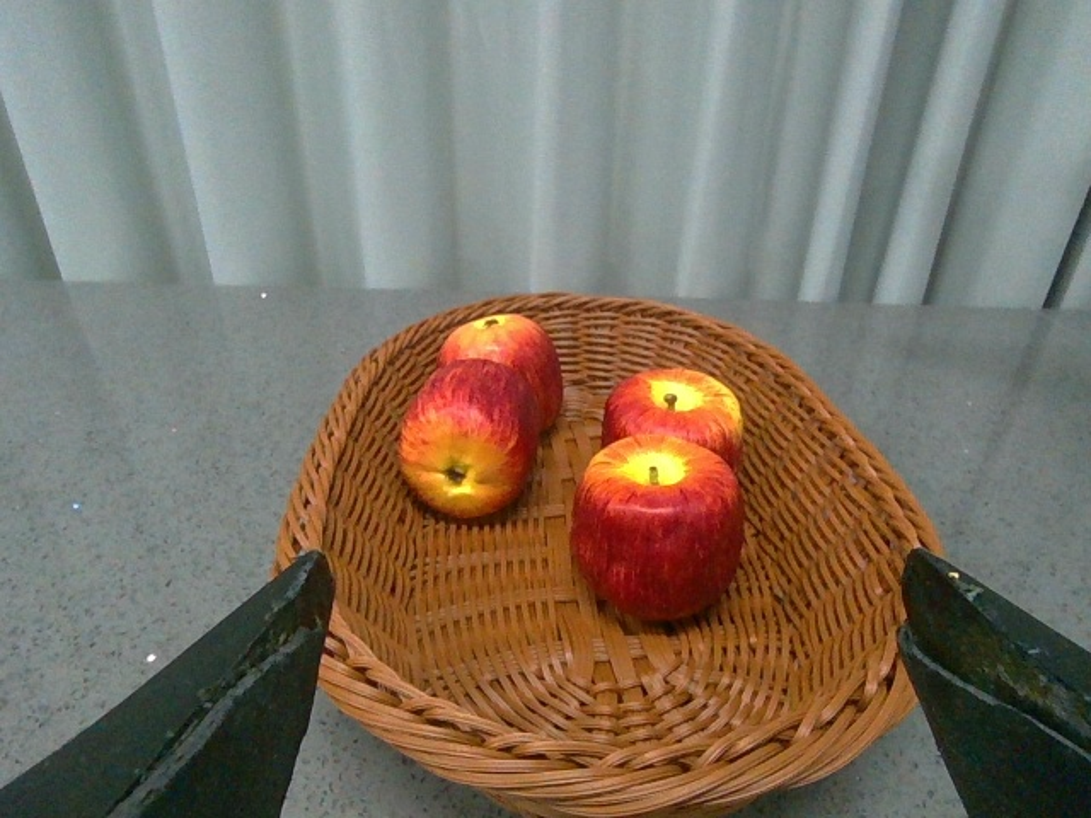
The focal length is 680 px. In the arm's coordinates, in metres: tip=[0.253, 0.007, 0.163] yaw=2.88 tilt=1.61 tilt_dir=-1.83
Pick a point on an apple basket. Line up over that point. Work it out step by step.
Apple basket: pixel (474, 655)
Going straight down, the gripper lands: below the picture
Gap right in the picture ~ -0.033 m
Gap up in the picture ~ 0.106 m
Picture right, in the arm's axes = (cos(yaw), sin(yaw)) = (cos(2.88), sin(2.88)) = (-0.966, 0.259)
Picture up, in the arm's axes = (-sin(yaw), cos(yaw)) = (-0.259, -0.966)
Move = gap right * picture right + gap up * picture up = -0.033 * (-0.966, 0.259) + 0.106 * (-0.259, -0.966) = (0.004, -0.111) m
Goal = tip + move = (0.253, 0.007) + (0.004, -0.111) = (0.257, -0.104) m
Distance to move = sqrt(0.004**2 + (-0.111)**2) = 0.111 m
Lined up to begin with (within 0.02 m)? 0.111 >= 0.02, so no
